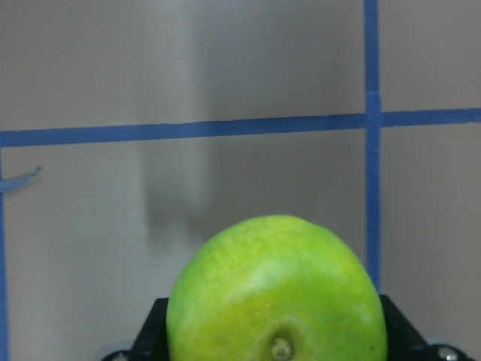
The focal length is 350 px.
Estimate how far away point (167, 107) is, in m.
0.219
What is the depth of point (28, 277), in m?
0.215
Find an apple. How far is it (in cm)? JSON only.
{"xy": [274, 289], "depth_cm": 12.2}
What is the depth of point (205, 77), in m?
0.220
